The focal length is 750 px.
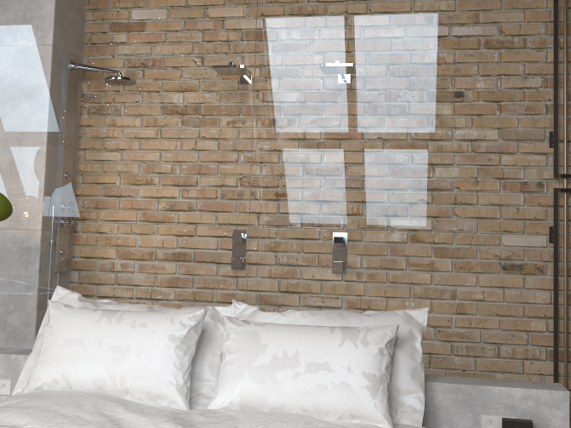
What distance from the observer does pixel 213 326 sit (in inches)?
132

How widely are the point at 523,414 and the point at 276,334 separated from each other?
108 centimetres

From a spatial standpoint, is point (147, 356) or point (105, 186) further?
point (105, 186)

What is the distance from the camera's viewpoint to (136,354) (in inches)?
120

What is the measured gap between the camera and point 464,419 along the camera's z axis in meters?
3.20

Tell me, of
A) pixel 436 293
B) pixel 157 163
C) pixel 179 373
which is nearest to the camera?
pixel 179 373

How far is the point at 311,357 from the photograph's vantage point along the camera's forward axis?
2950 millimetres

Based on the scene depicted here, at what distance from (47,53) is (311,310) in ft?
6.19

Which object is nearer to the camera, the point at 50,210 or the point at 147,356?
the point at 147,356

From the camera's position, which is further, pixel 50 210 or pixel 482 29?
pixel 50 210

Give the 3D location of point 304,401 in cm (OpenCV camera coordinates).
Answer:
(7, 70, 288)

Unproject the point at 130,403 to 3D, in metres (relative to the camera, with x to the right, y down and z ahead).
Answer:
(-0.59, 0.72, 2.90)

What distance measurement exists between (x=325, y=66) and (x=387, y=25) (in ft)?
1.14

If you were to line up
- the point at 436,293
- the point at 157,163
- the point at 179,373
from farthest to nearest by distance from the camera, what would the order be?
the point at 157,163 > the point at 436,293 > the point at 179,373

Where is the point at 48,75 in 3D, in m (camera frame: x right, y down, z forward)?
(-1.23, -0.72, 3.84)

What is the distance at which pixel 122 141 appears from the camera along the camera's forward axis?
3.75m

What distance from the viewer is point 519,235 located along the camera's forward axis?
3.40 m

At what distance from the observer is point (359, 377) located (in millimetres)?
2887

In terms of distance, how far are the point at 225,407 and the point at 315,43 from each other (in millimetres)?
1744

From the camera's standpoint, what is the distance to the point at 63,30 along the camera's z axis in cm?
385

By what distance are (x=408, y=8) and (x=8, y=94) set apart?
2.08 meters

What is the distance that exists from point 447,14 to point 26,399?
2.48 meters

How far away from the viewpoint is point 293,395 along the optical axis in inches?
114
